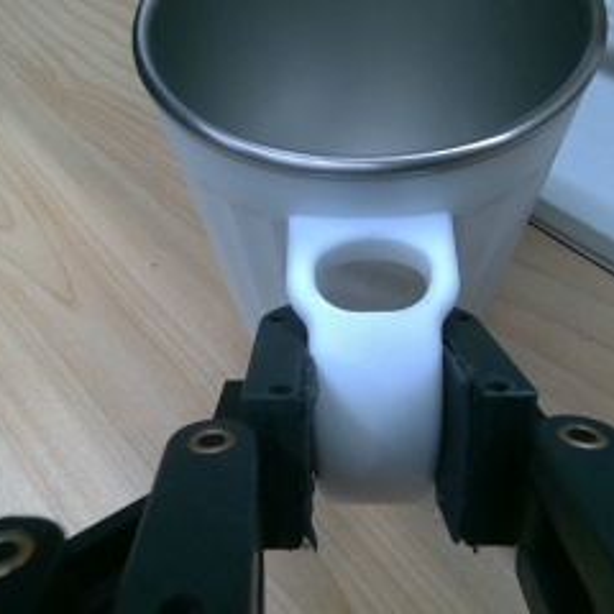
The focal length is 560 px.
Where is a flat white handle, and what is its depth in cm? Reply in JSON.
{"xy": [374, 385], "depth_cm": 7.8}
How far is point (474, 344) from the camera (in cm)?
8.1
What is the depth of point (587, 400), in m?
0.17
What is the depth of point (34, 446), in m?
0.17
